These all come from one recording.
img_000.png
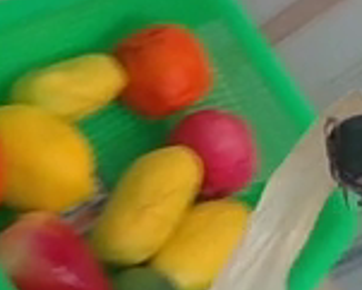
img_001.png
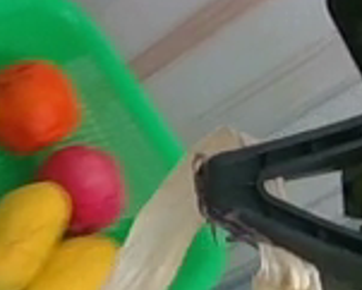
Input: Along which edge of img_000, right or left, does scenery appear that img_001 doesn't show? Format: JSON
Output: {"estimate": "left"}
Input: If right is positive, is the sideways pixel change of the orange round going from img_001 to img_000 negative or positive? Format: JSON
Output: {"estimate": "positive"}
